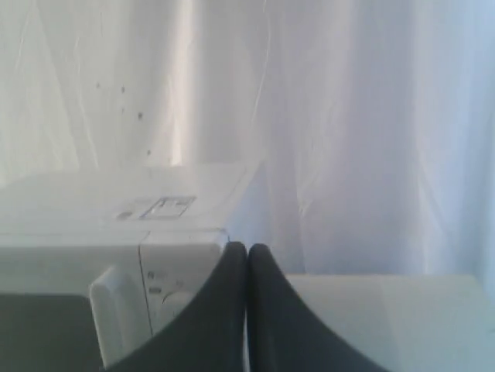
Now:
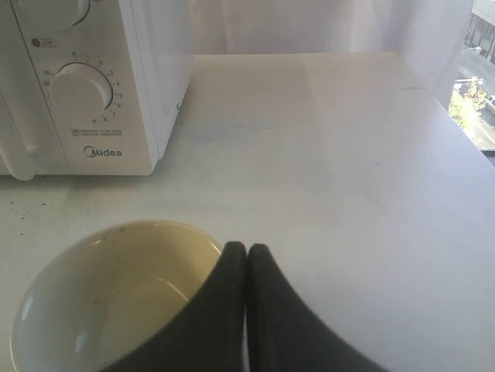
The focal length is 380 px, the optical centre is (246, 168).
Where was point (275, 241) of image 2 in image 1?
out of view
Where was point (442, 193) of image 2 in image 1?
out of view
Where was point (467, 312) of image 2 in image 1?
out of view
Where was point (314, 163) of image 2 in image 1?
out of view
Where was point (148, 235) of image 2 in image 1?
out of view
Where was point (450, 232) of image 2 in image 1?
out of view
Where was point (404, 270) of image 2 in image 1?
out of view
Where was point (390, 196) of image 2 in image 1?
out of view
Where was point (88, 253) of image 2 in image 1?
out of view
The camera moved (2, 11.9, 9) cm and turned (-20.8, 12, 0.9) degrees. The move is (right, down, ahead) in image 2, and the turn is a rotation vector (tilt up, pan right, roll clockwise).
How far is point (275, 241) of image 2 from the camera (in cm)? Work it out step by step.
Same point in image 1: out of view, so can't triangulate
Depth by eye ≈ 32.3 cm
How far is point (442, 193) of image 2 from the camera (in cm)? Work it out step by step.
Same point in image 1: out of view, so can't triangulate
Depth by eye ≈ 36.0 cm
